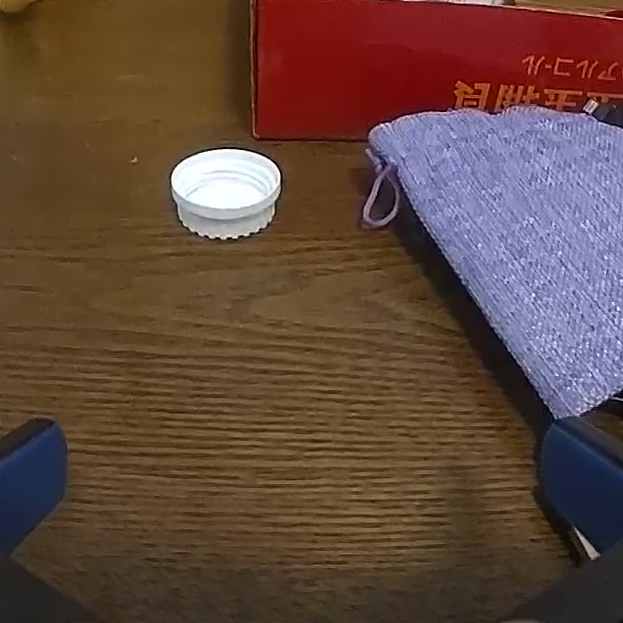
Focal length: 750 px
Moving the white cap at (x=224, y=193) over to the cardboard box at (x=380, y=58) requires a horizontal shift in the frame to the right.
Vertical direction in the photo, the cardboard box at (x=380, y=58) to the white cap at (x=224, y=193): down.
